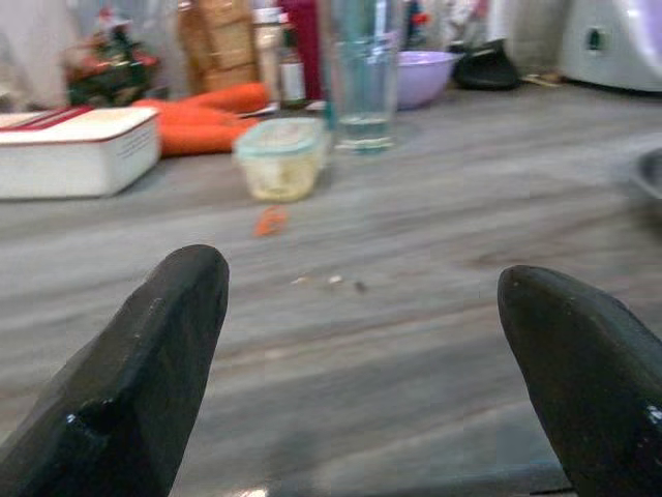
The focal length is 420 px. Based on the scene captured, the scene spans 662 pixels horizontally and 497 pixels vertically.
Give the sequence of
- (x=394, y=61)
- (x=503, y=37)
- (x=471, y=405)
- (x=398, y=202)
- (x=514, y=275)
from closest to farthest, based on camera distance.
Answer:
(x=514, y=275) → (x=471, y=405) → (x=398, y=202) → (x=394, y=61) → (x=503, y=37)

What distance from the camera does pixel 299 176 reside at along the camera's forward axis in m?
0.316

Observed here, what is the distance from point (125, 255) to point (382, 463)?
8.42 inches

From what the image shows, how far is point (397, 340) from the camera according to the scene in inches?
7.34

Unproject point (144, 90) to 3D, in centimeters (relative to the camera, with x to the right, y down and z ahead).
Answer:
(-25.1, -20.5, 54.9)

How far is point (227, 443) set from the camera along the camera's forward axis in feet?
0.485

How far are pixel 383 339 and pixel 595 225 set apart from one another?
6.62 inches

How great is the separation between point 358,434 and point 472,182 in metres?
0.243

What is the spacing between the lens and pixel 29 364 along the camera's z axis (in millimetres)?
189

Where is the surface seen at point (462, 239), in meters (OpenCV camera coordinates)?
(0.079, -0.004, 0.258)

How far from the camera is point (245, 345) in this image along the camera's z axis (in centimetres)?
19.1

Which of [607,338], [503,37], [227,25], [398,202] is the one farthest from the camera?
[503,37]

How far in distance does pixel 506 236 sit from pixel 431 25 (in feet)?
1.807

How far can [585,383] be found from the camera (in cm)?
7.1

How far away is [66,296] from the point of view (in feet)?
0.768

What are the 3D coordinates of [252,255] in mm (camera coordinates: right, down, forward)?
(-51, 6, 261)

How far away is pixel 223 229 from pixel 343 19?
0.216 m

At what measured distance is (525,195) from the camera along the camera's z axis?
0.305m

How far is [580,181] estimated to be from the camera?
31.9 centimetres

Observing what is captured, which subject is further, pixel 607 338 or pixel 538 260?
pixel 538 260

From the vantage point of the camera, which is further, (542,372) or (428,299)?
(428,299)

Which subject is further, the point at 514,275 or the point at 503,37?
the point at 503,37

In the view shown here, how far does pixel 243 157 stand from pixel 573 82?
0.593 metres
